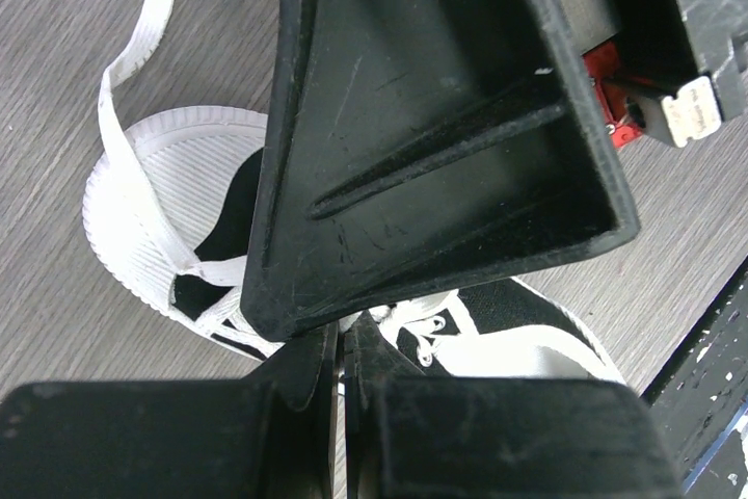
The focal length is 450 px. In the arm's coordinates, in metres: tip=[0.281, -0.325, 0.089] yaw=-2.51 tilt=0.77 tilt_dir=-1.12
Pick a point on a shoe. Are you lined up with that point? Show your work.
Shoe: pixel (488, 330)
Spot straight below the gripper: (313, 270)
Error right in the image ≈ 0.059 m
Error up in the image ≈ -0.013 m
Image right, in the arm's axes = (cos(yaw), sin(yaw)) = (cos(-2.51), sin(-2.51)) = (-0.807, -0.590)
Image up, in the arm's axes = (-sin(yaw), cos(yaw)) = (0.590, -0.807)
Move = error right × image right + error up × image up = 0.059 × (-0.807, -0.590) + (-0.013) × (0.590, -0.807) = (-0.055, -0.024) m
Target = tip + move = (0.281, -0.325) + (-0.055, -0.024) = (0.226, -0.349) m
Distance to move = √((-0.055)² + (-0.024)²) = 0.060 m
Lined up (within 0.02 m)? 0.060 ≥ 0.02, so no
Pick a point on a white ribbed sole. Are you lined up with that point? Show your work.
White ribbed sole: pixel (195, 142)
Spot straight below the gripper: (313, 270)
Error right in the image ≈ -0.047 m
Error up in the image ≈ 0.056 m
Image right, in the arm's axes = (cos(yaw), sin(yaw)) = (cos(-2.51), sin(-2.51)) = (-0.807, -0.590)
Image up, in the arm's axes = (-sin(yaw), cos(yaw)) = (0.590, -0.807)
Move = error right × image right + error up × image up = -0.047 × (-0.807, -0.590) + 0.056 × (0.590, -0.807) = (0.071, -0.017) m
Target = tip + move = (0.281, -0.325) + (0.071, -0.017) = (0.352, -0.342) m
Distance to move = √(0.071² + (-0.017)²) = 0.073 m
Lined up (within 0.02 m)? 0.073 ≥ 0.02, so no
